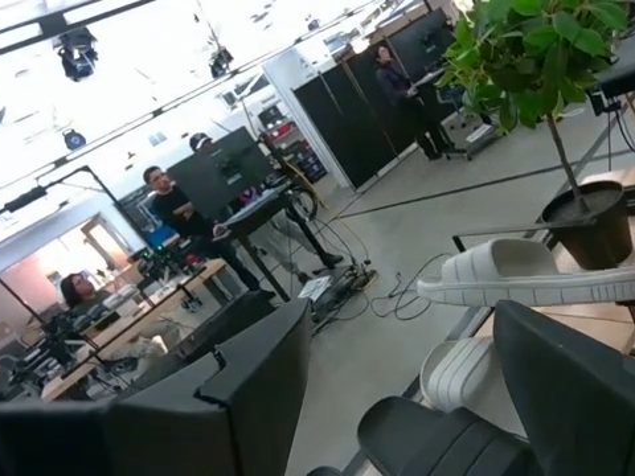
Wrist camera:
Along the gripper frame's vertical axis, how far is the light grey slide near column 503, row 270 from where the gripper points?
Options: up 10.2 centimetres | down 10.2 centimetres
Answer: down 10.2 centimetres
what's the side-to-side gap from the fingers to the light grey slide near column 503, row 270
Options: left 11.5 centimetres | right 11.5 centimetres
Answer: right 11.5 centimetres
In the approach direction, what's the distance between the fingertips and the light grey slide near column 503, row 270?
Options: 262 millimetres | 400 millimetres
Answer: 262 millimetres
